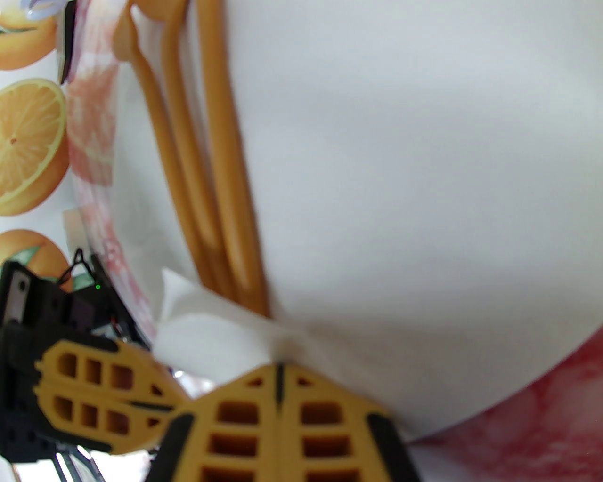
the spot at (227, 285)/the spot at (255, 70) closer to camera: The spot at (255, 70).
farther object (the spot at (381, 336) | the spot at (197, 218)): The spot at (197, 218).
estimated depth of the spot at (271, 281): 0.09m.
